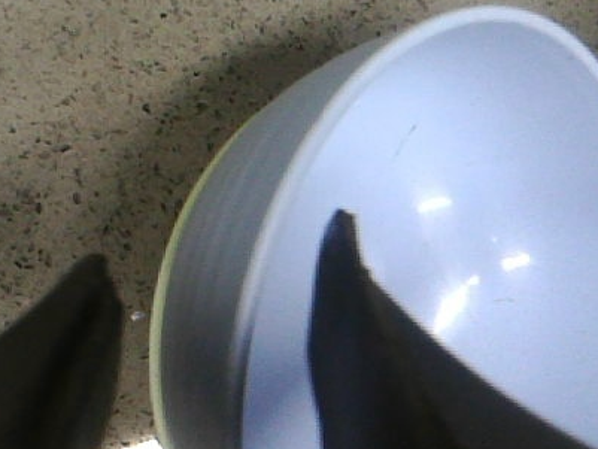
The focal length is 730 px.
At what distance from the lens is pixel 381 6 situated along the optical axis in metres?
0.237

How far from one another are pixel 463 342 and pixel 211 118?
9.4 centimetres

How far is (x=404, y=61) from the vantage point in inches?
6.40

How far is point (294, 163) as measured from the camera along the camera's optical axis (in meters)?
0.128

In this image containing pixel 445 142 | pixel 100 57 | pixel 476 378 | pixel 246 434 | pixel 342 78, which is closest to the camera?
pixel 476 378

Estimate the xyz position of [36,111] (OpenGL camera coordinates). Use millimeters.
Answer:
(-75, 32, -202)

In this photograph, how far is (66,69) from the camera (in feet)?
0.675

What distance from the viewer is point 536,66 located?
0.548ft

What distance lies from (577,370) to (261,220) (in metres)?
0.110

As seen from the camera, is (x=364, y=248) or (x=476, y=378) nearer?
(x=476, y=378)

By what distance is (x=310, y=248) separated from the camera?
177 millimetres

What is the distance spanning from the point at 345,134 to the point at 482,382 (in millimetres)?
95

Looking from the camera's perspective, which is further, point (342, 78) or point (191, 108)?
point (191, 108)

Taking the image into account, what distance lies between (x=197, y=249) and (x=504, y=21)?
0.079m

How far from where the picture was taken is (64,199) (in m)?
0.203

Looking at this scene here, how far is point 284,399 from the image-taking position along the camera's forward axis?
17.1cm

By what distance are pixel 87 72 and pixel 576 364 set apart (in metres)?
0.154

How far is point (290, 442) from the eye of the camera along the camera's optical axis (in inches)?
6.67

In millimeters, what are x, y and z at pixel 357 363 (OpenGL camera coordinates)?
(8, -19, -103)

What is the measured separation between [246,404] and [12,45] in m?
0.121

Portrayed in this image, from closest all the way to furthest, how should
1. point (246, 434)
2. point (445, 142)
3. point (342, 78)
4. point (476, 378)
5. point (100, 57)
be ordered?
1. point (476, 378)
2. point (342, 78)
3. point (246, 434)
4. point (445, 142)
5. point (100, 57)

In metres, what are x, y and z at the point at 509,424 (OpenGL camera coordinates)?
(0.021, -0.020, -0.080)

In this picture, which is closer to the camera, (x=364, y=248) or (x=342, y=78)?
(x=342, y=78)
